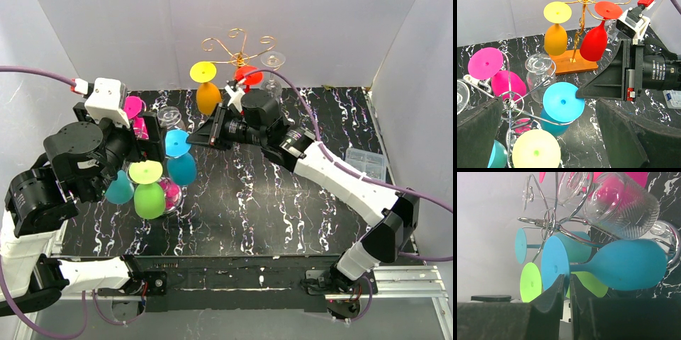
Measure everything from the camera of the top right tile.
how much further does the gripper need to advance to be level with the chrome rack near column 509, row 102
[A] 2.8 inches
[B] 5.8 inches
[A] 2.8 inches
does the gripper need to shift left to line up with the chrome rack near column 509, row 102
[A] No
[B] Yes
[B] Yes
